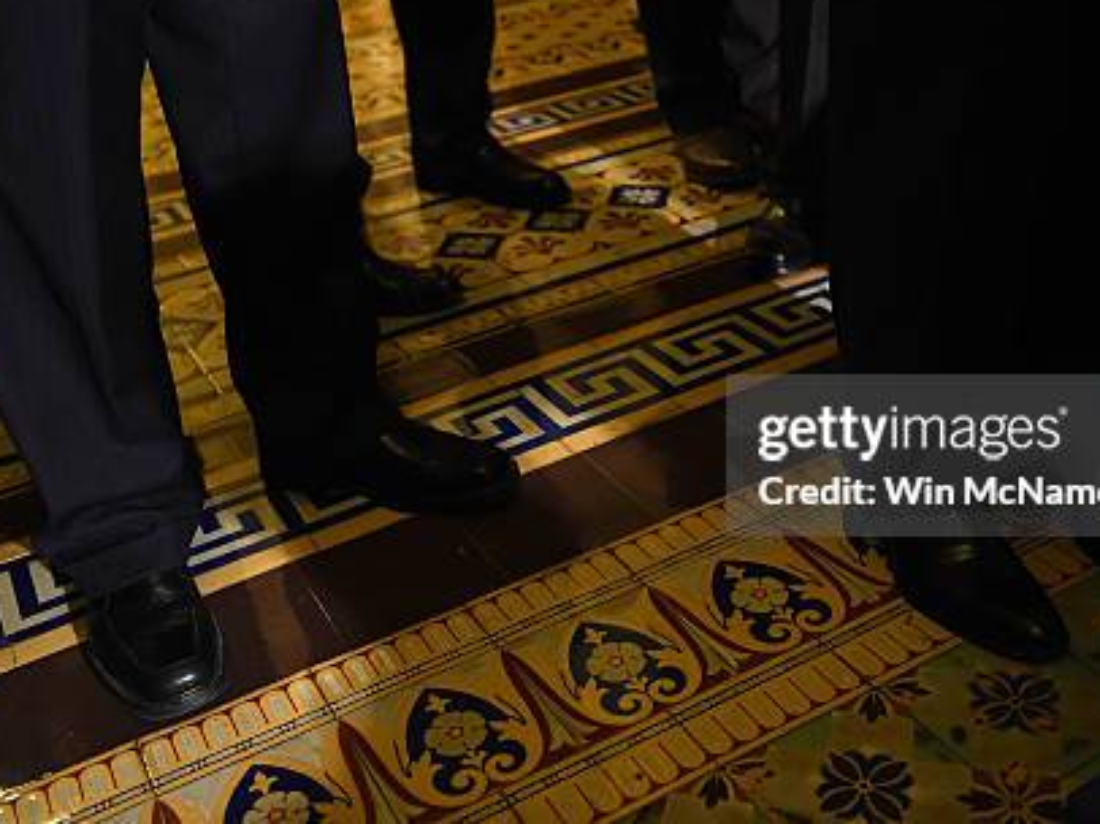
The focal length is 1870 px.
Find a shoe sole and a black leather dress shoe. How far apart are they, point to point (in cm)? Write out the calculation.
Shoe sole: pixel (161, 708), depth ≈ 176.2 cm
Black leather dress shoe: pixel (413, 472), depth ≈ 200.8 cm
Offset across the image ≈ 29.2 cm
Depth offset = 200.8 − 176.2 = 24.6 cm
Straight-line distance = √(offset across the image² + depth offset²) = √(29.2² + 24.6²) = 38.2 cm
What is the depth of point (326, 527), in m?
2.022
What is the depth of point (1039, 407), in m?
1.848
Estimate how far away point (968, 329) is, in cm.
177.9
